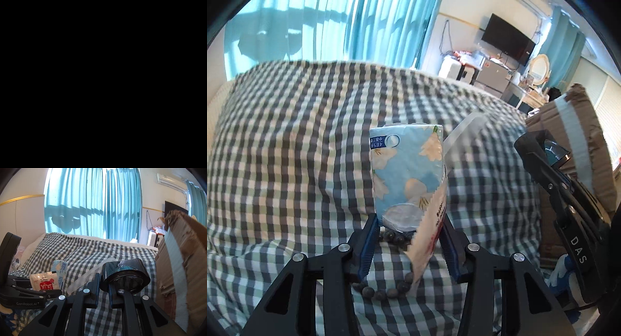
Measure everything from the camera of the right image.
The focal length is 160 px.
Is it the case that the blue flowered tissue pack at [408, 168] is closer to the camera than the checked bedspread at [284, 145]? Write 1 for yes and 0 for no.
1

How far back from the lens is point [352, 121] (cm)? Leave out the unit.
18.3

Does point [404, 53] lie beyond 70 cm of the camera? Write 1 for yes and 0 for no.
1

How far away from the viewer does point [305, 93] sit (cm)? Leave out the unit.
16.9

